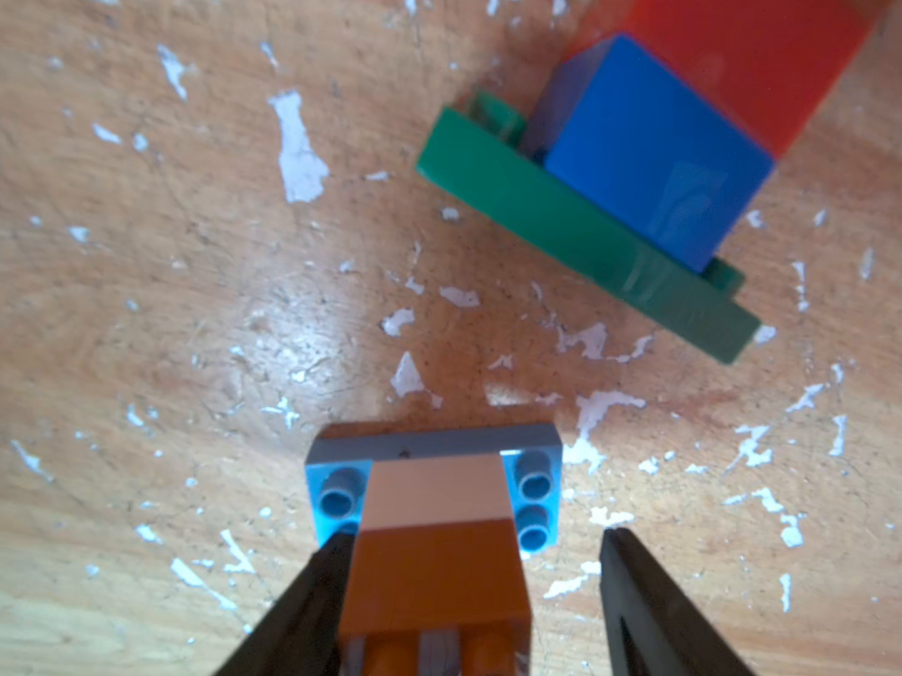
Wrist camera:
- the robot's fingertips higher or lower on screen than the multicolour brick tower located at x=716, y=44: lower
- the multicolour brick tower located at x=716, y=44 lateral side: right
